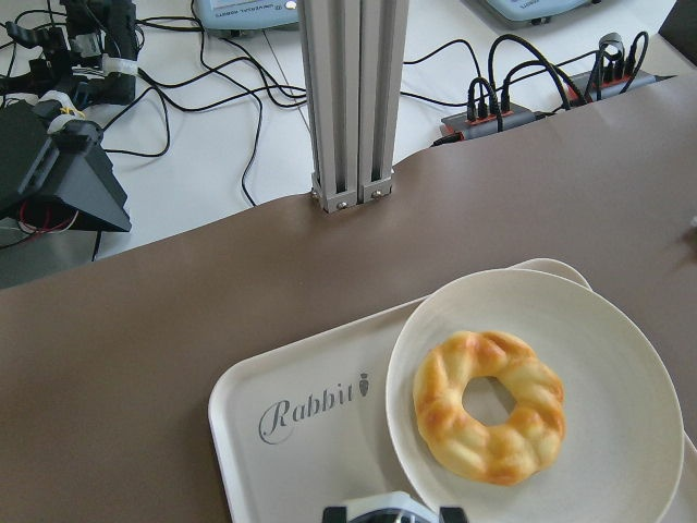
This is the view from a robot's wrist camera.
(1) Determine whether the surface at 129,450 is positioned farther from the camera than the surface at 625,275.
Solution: no
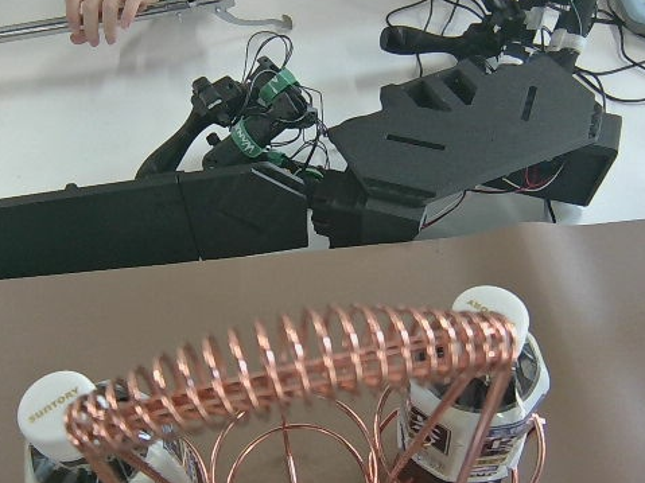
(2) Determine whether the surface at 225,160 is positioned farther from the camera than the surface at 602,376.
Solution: yes
